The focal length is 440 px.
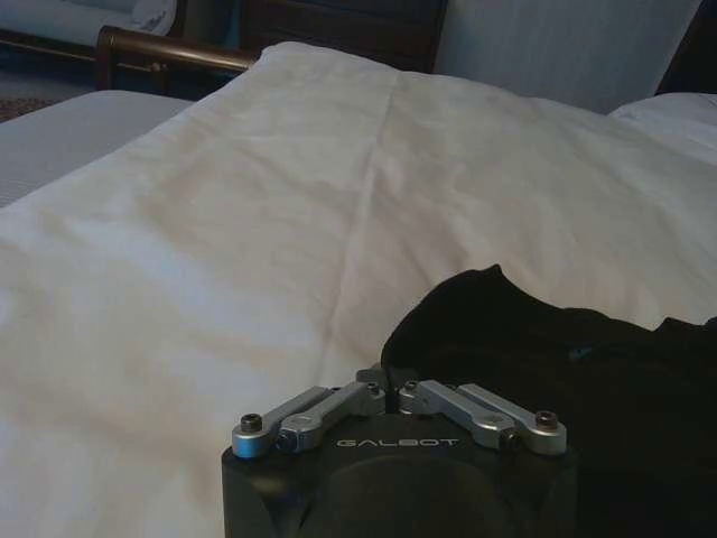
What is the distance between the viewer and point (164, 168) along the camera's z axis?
17.25 inches

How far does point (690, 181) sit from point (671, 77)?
2.870 metres

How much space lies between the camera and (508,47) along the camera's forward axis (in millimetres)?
2908

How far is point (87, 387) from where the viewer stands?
0.697 ft

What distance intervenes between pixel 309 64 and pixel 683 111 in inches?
36.93

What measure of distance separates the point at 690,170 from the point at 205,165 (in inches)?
29.82

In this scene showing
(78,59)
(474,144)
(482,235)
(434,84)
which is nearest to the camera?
(482,235)

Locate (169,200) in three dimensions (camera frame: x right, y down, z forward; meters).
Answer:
(-0.164, -0.064, 0.377)

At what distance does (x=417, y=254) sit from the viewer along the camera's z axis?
35.3 cm

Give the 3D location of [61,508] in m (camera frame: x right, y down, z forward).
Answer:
(-0.113, 0.088, 0.165)

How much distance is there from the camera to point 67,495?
0.555ft

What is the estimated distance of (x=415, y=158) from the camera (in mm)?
556

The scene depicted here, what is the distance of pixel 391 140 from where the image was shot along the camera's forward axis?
0.590 meters

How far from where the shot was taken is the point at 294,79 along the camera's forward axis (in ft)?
2.908

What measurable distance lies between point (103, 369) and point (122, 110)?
1.086m

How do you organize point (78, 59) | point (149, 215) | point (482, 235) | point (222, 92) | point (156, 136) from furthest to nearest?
point (78, 59) → point (222, 92) → point (156, 136) → point (482, 235) → point (149, 215)

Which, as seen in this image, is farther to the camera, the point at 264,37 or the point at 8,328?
the point at 264,37

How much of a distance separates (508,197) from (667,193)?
0.899 ft

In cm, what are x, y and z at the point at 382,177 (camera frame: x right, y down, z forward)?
(2.3, -10.6, 48.4)

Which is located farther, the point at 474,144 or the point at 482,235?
the point at 474,144

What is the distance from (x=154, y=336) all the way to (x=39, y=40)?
3045mm

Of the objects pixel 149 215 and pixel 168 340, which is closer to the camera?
pixel 168 340

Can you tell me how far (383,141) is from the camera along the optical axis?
578 millimetres
